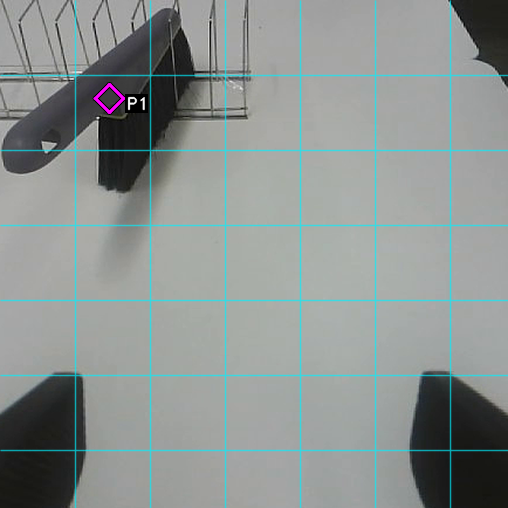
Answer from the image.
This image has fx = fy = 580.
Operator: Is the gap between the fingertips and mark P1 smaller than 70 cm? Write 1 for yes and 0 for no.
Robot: 1
